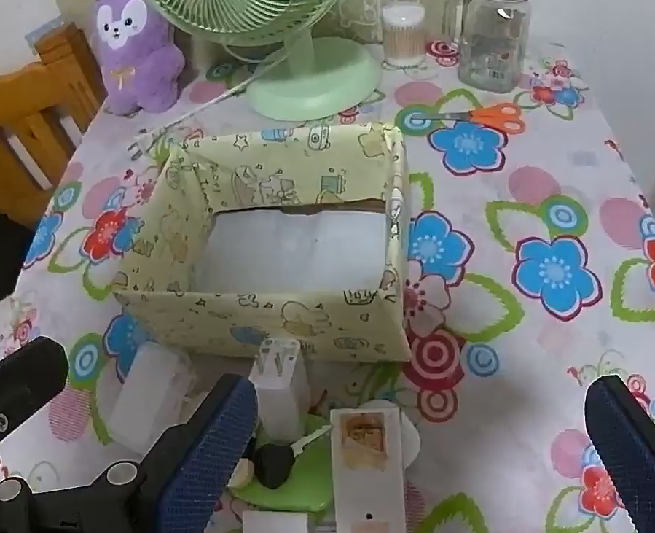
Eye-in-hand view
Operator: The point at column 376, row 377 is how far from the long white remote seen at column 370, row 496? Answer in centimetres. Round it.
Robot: It's about 10 cm.
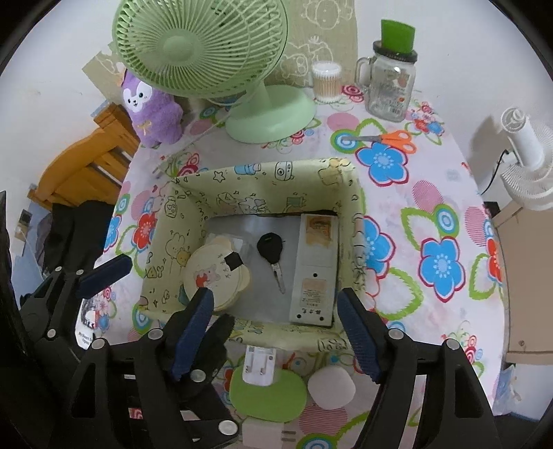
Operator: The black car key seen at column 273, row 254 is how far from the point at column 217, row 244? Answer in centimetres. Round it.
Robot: It's about 7 cm.
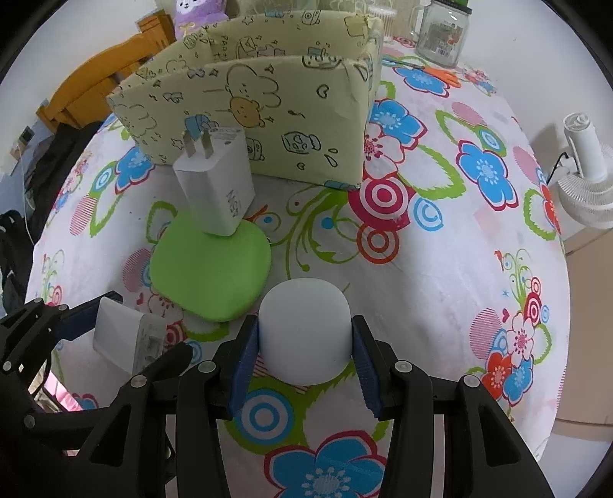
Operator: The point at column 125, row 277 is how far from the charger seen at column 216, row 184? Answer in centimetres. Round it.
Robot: It's about 13 cm.
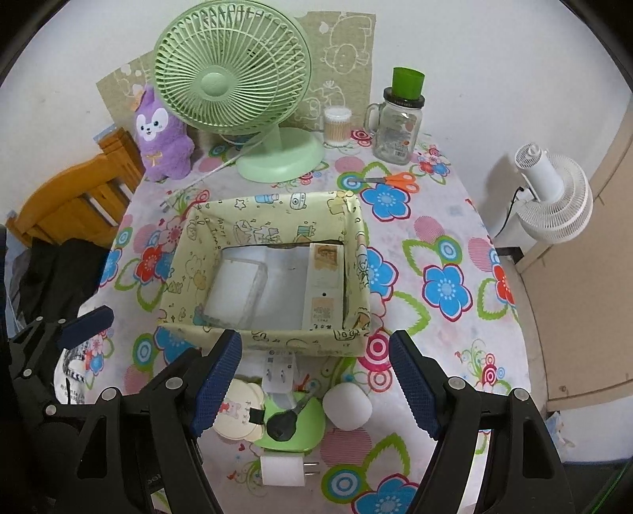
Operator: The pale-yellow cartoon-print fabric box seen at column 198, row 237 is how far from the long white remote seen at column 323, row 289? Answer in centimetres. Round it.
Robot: It's about 16 cm.
